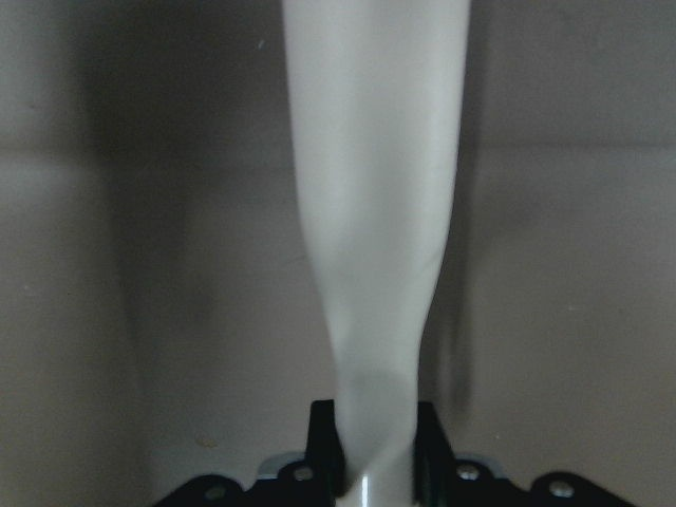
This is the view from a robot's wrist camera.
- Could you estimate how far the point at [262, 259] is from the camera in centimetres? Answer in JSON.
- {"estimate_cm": 20.4}
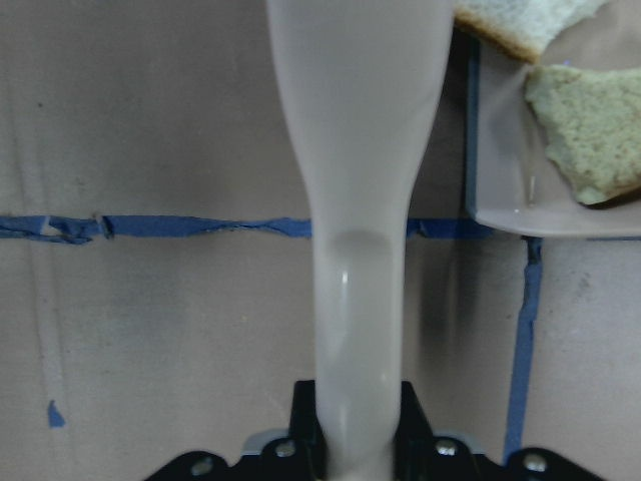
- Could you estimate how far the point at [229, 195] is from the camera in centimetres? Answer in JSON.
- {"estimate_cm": 21.8}
